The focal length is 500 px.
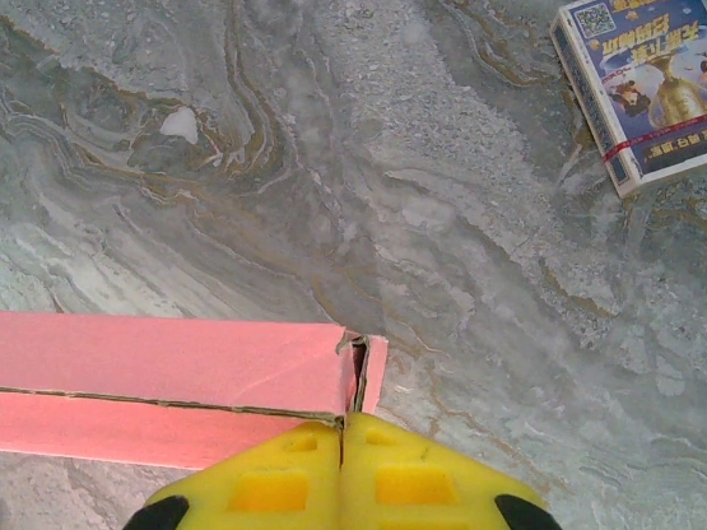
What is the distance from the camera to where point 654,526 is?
0.210 m

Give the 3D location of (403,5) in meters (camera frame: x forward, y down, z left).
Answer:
(0.249, -0.132, -0.025)

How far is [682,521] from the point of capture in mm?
209

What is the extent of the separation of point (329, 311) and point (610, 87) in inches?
6.23

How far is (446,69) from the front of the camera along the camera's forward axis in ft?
0.798

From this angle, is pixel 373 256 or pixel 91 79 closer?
pixel 373 256

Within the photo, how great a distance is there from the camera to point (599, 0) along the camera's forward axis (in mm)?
221

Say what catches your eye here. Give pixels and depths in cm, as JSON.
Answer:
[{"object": "small blue card pack", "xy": [652, 75], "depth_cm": 21.5}]

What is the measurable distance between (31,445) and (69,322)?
3.0cm

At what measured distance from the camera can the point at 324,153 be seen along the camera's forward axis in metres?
0.243

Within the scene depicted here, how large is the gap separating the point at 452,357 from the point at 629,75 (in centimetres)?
14.4

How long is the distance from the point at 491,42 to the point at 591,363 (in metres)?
0.158

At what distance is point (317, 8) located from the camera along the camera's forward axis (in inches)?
9.98

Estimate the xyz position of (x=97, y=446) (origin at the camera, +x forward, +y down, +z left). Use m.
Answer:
(0.106, 0.039, 0.055)

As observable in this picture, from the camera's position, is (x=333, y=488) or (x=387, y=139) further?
(x=387, y=139)

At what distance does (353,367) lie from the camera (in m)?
0.100

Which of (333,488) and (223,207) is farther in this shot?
(223,207)

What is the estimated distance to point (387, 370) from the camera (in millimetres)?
228
